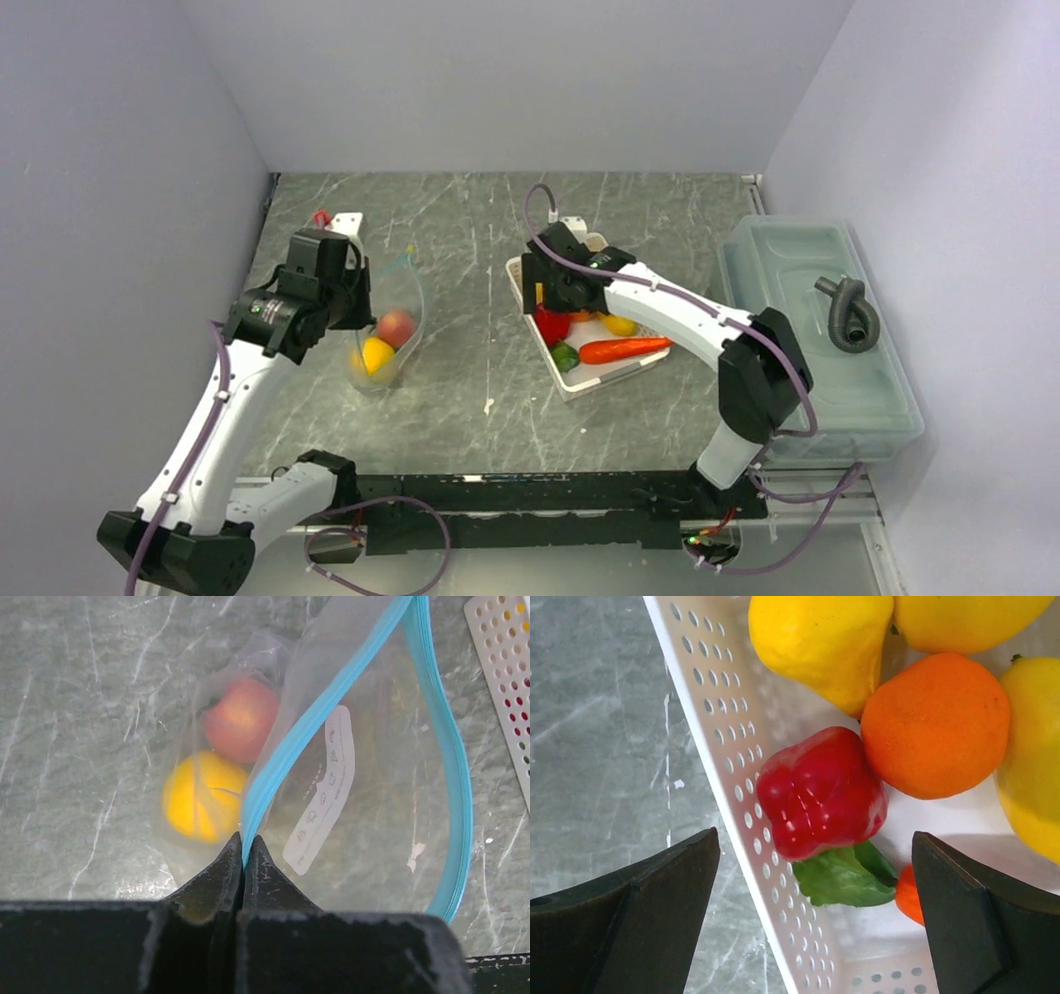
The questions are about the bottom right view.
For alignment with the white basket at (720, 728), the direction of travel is left.
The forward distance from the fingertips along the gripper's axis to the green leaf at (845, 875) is 1.2 inches.
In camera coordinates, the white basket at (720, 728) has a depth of 7.1 inches.
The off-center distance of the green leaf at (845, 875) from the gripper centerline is 0.6 inches right.
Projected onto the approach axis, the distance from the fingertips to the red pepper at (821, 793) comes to 0.9 inches.
